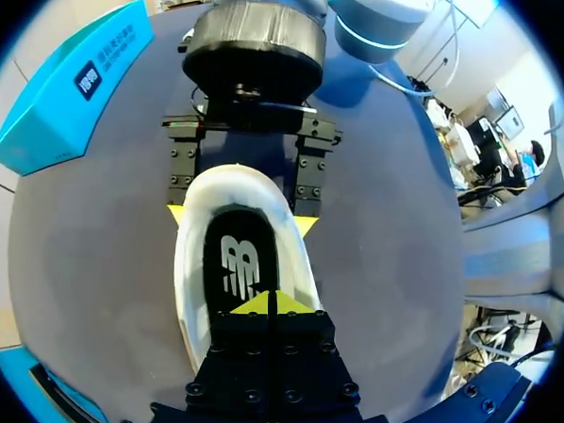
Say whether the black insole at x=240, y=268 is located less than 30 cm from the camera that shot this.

yes

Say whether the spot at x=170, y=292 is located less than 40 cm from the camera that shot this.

yes

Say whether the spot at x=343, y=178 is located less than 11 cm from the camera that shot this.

no

